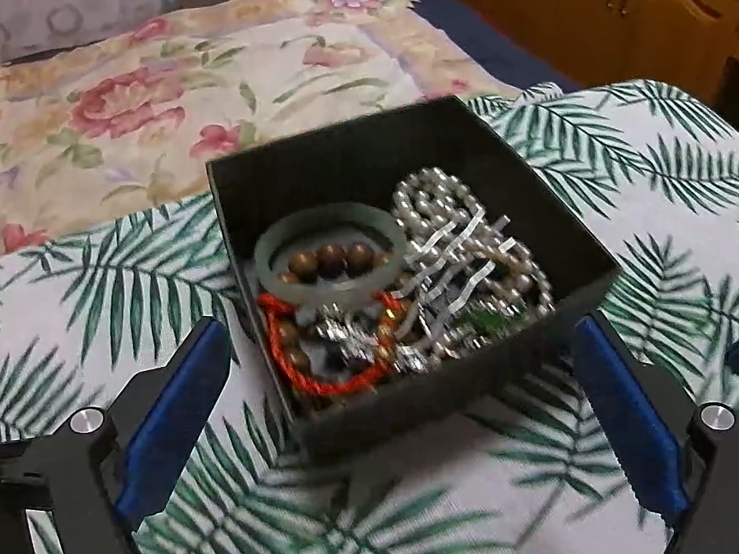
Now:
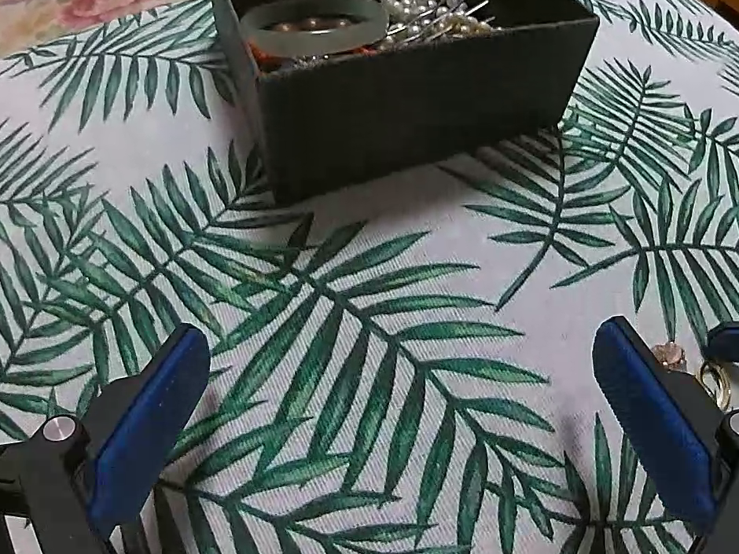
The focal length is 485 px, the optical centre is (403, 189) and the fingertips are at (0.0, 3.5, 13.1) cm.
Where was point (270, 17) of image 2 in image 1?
[283, 235]
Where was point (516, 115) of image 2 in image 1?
[538, 350]
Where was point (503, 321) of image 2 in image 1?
out of view
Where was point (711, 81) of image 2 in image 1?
[731, 234]
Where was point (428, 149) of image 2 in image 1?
[453, 404]
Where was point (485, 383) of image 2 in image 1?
out of view
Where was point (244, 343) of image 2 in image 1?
out of view
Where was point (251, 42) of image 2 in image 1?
[270, 289]
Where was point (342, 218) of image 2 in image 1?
[377, 476]
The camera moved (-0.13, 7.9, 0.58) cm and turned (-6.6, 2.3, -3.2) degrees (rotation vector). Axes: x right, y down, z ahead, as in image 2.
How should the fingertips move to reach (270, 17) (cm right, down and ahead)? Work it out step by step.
Match in image 1: (283, 235)
Lens distortion: too large to triangulate
Depth by eye ≈ 22.6 cm
Right of the camera ≈ -6.7 cm
Down from the camera ≈ -8.7 cm
Offset = (right, down, depth) - fingertips = (-6.7, -8.7, 22.6) - (0.0, 3.5, 13.1) = (-6.7, -12.2, 9.5) cm
Between the fingers? no
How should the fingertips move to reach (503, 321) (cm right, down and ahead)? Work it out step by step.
Match in image 1: out of view, so can't triangulate
Depth by eye ≈ 14.6 cm
Right of the camera ≈ 3.2 cm
Down from the camera ≈ 4.1 cm
Offset = (right, down, depth) - fingertips = (3.2, 4.1, 14.6) - (0.0, 3.5, 13.1) = (3.2, 0.6, 1.5) cm
Between the fingers? maybe
